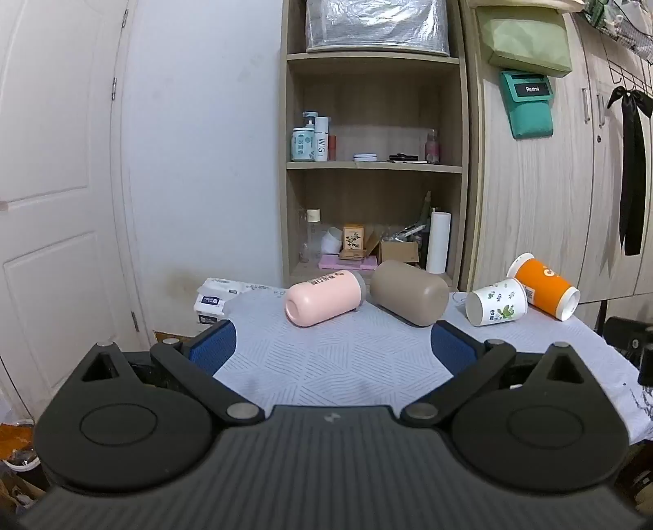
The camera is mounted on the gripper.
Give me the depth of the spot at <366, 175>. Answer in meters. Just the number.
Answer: 1.013
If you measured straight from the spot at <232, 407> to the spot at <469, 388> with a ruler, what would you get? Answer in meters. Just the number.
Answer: 0.058
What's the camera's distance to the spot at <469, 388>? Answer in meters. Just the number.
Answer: 0.066
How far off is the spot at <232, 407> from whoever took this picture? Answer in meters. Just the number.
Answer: 0.061
